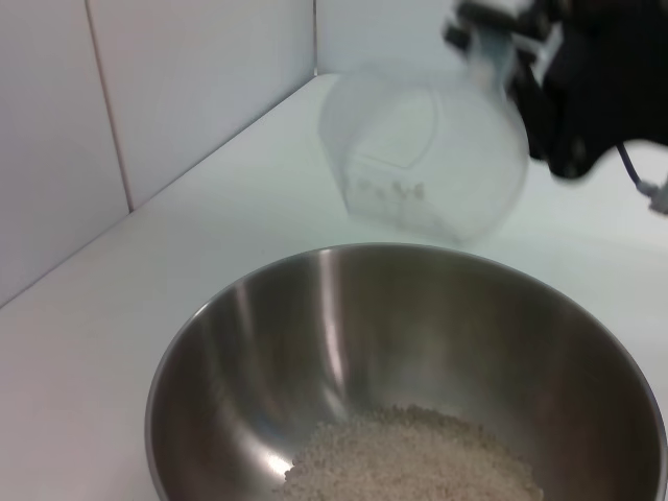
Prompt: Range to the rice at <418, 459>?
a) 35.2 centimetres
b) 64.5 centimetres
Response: a)

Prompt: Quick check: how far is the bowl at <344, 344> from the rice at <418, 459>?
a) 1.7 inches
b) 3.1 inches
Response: b)

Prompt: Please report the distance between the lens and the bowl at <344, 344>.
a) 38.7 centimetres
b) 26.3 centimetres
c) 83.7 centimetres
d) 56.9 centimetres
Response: a)

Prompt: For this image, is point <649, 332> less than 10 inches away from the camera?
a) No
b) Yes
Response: a)

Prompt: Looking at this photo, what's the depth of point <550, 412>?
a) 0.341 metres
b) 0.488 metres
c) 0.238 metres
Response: a)

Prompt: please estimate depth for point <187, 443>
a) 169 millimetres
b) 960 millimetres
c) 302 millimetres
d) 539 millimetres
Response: c)

